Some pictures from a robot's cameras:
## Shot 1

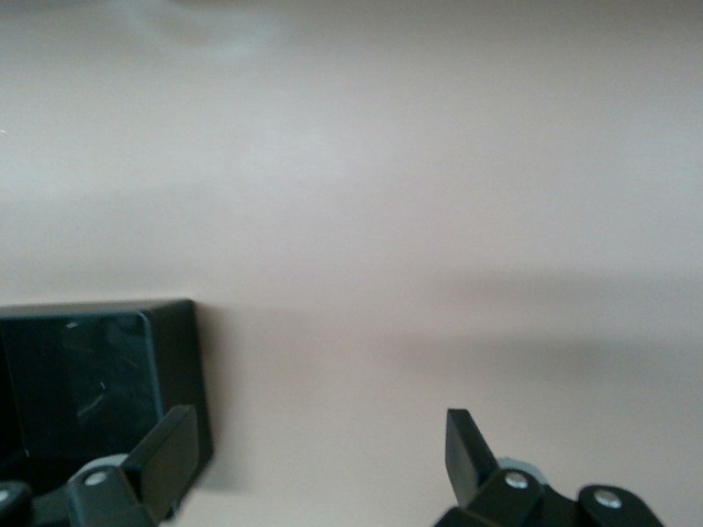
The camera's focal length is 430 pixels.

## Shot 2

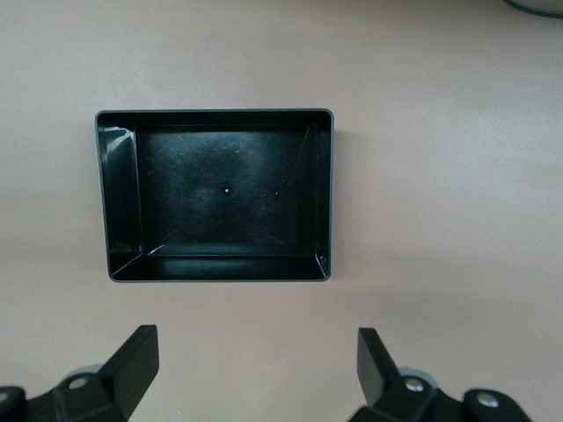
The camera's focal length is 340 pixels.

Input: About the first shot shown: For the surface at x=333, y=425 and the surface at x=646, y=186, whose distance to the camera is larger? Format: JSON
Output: {"estimate": "surface at x=333, y=425"}
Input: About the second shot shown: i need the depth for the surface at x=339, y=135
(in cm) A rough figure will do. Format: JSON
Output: {"estimate_cm": 55}
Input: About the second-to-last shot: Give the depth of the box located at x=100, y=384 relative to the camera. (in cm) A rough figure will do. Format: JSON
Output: {"estimate_cm": 56}
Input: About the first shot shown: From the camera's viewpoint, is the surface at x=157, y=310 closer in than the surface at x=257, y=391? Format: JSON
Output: {"estimate": true}
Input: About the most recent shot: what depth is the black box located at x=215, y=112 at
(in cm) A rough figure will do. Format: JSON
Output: {"estimate_cm": 47}
